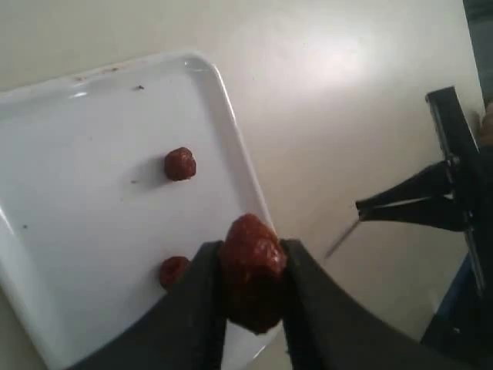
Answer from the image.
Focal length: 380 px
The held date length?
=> 34 mm
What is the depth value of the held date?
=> 100 mm
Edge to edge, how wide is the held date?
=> 17 mm
